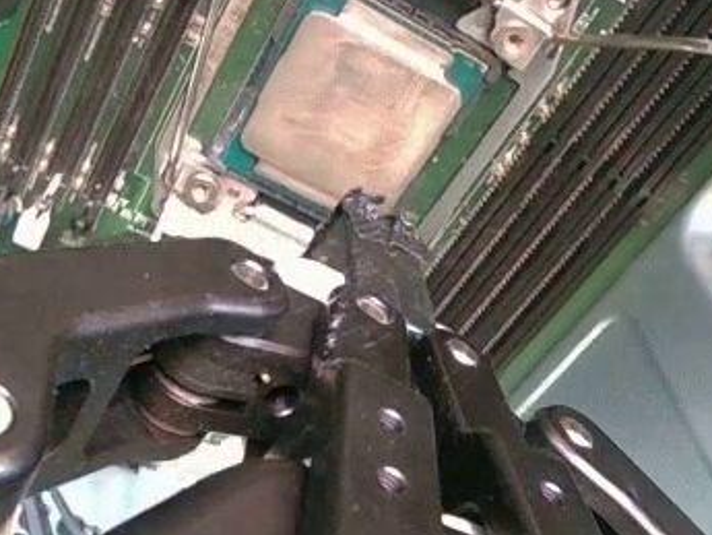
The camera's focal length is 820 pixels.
Quick one: depth of the spot at (327, 34)?
A: 18.8cm
B: 9.1cm
C: 4.4cm
Answer: A
Roughly how far is the spot at (312, 379) from the spot at (496, 348) in the actual scene?
A: 6.4cm
B: 14.9cm
C: 4.2cm
D: 9.7cm
Answer: B
in the picture how much farther away the spot at (149, 166) is than the spot at (312, 379)
A: 10.8cm
B: 17.3cm
C: 6.8cm
D: 27.8cm
Answer: A
